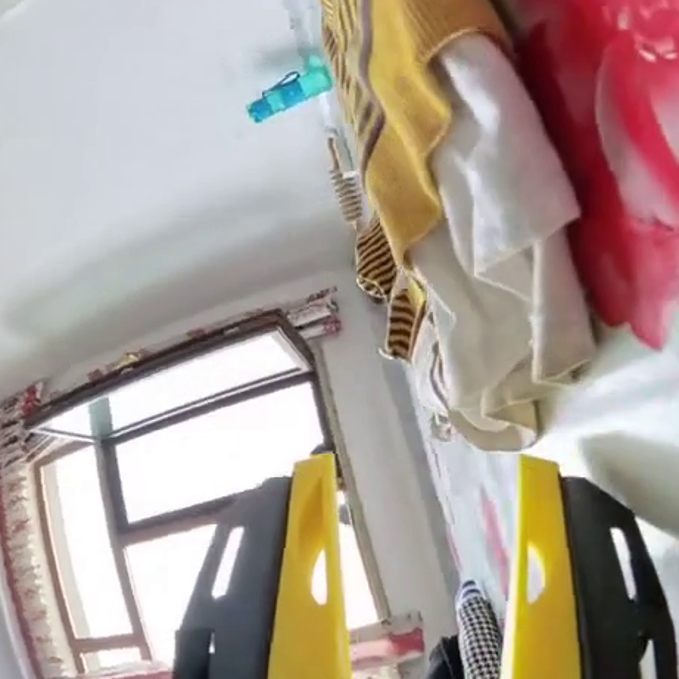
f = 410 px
### Has the surface at (92, 566) got more than 10 ft of space between it and the camera?
No.

### Estimate the camera's range to the surface at (407, 470). In feet, please.
Around 4.6 ft.

### what is distance of the surface at (95, 477) to the camera
In feet, please.
Around 5.9 ft.

### From the camera, how far is the surface at (240, 439), in feet?
Around 5.7 ft.

### Give me the depth of the surface at (355, 360). In feet, please.
Around 5.2 ft.

### Tell me the distance from the viewpoint to the surface at (261, 644). In feet, please.
Around 0.2 ft.

### what is distance between the surface at (92, 566) and the surface at (407, 470)
In feet, please.
Around 5.3 ft.

